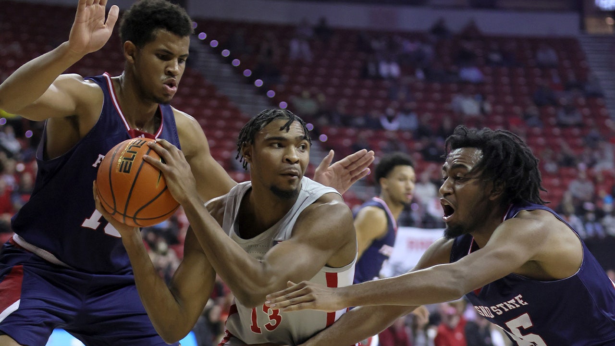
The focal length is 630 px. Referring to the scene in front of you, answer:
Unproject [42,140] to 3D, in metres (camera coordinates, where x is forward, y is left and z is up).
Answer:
(3.10, 1.31, 0.16)

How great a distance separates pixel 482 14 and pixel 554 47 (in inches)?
97.4

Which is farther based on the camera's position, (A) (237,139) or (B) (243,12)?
(B) (243,12)

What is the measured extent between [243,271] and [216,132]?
34.9 feet

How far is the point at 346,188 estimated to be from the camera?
3.64 metres

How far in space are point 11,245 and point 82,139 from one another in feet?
2.17

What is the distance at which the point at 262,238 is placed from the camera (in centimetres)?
284

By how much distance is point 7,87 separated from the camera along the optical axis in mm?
2637

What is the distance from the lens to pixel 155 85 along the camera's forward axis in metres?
3.06

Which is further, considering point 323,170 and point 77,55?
point 323,170

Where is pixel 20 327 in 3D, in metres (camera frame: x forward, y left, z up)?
(2.72, 1.24, -0.67)

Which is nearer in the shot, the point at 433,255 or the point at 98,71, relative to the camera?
the point at 433,255

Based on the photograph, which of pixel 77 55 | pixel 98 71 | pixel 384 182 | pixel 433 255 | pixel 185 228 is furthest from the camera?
pixel 98 71

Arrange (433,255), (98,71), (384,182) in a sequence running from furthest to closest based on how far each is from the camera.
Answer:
(98,71)
(384,182)
(433,255)

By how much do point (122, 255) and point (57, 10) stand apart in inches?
553

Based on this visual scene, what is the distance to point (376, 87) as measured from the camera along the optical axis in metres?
16.5

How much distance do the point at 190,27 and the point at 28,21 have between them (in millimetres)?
13041

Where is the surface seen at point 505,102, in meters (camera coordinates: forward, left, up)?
(16.61, -5.23, 1.86)

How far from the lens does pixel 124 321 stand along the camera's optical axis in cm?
300

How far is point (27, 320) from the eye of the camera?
275cm

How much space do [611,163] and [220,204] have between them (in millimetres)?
13471

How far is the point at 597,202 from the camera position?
12.8 m

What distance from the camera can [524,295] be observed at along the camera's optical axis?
2852mm
